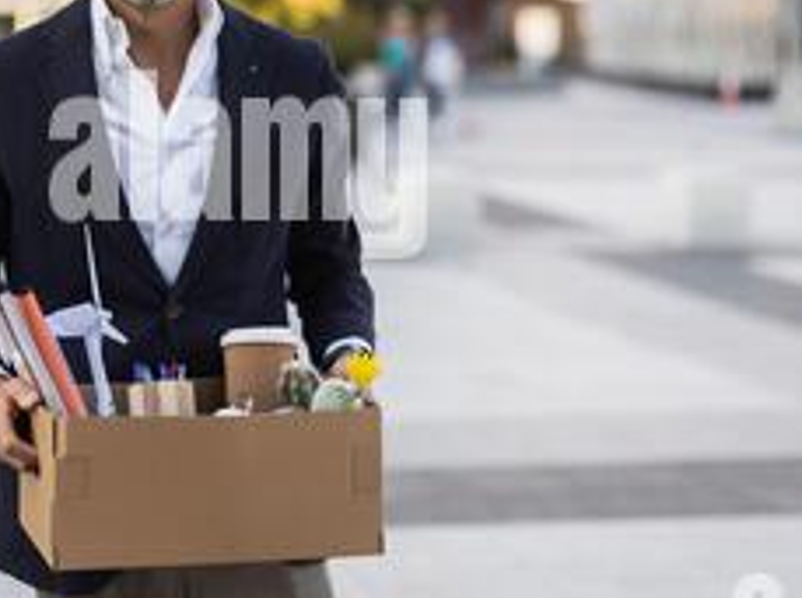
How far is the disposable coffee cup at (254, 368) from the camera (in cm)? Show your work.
Edges: (259, 328), (259, 411)
Real size ≈ 11.4 cm
Size in the image = 411 - 328 = 83 px
Focal length ≈ 2560 px
Distance = focal length · real size / size in the image = 2560 · 11.4 / 83 = 351.6 cm
